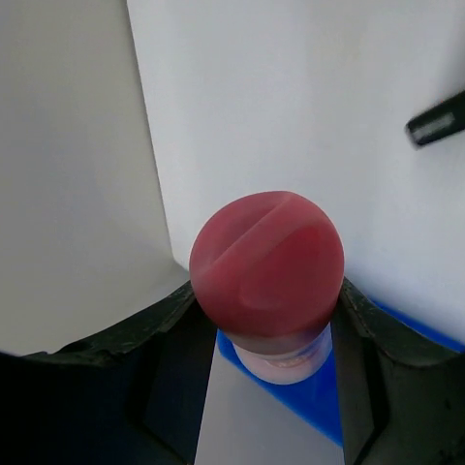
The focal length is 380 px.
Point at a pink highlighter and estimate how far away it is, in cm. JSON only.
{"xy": [266, 263], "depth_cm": 11.1}
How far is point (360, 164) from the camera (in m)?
0.366
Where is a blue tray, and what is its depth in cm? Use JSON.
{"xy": [312, 397], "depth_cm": 53.7}
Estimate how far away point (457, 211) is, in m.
0.326
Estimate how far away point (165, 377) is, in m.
0.084
